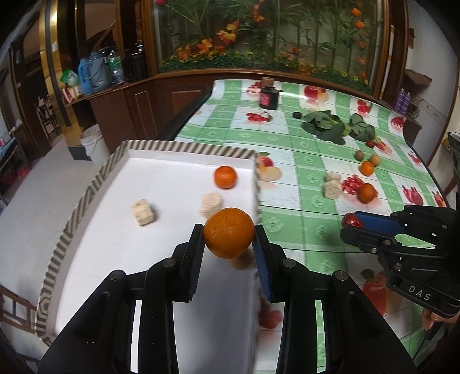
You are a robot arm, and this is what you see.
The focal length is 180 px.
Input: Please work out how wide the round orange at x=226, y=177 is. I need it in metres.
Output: roughly 0.031 m
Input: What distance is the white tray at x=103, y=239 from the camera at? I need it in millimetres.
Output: I'd say 176 mm.
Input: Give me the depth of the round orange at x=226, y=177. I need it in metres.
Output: 0.233 m or so.
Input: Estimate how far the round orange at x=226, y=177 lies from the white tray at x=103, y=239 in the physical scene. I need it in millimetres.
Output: Around 183 mm.
